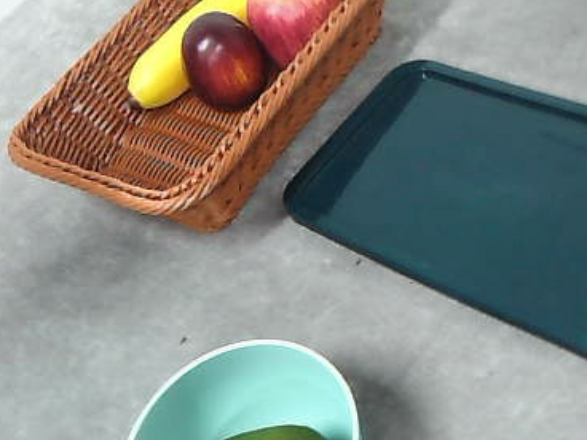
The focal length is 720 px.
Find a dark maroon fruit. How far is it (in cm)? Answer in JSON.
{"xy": [227, 59], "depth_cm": 51.5}
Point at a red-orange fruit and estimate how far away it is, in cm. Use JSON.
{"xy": [292, 3], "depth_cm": 50.2}
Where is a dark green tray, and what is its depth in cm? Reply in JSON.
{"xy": [527, 206], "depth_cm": 44.0}
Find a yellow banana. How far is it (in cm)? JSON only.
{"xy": [176, 47], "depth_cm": 54.9}
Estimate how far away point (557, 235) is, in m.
0.423
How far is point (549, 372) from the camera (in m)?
0.381
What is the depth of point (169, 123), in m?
0.567
